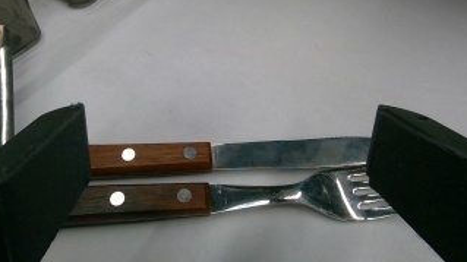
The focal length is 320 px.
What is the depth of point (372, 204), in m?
0.137
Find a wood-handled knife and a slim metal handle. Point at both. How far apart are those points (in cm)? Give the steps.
Wood-handled knife: at (220, 157), depth ≈ 14.6 cm
Slim metal handle: at (0, 79), depth ≈ 14.8 cm
Offset in the image plane ≈ 10.9 cm
Depth offset = 14.8 - 14.6 = 0.2 cm
Distance = √(offset in the image plane² + depth offset²) = √(10.9² + 0.2²) = 10.9 cm
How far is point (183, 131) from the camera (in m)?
0.161
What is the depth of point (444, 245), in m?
0.069
